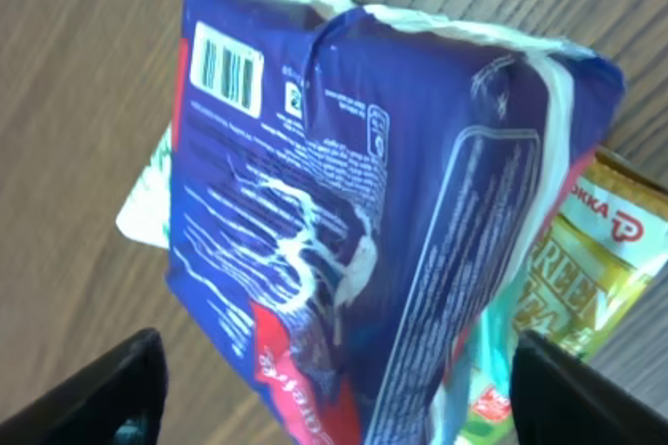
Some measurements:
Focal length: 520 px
Query: Say whether the barcode is less than 3 cm from the pincer tips. Write 1 for yes and 0 for no.
Result: 0
Query: In camera terms, does the TCP go up or down to point at the packet at <392, 129>?
Result: up
Query: How much reach is still needed along the approach axis to get level with the packet at <392, 129> in centimetres? Round it. Just the number.
Result: 3
Query: Looking at the image, does the packet at <392, 129> sit to the right of the end effector? Write 1 for yes and 0 for no.
Result: 1
